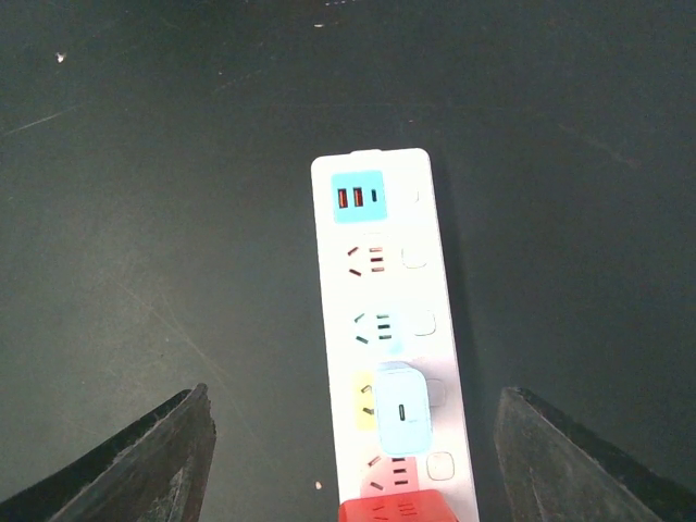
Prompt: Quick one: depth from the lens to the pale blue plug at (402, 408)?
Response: It's roughly 0.209 meters from the lens.

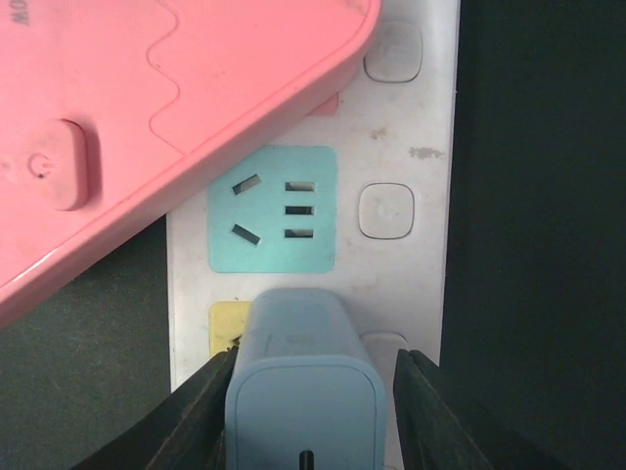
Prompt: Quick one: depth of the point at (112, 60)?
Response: It's roughly 0.067 meters from the lens.

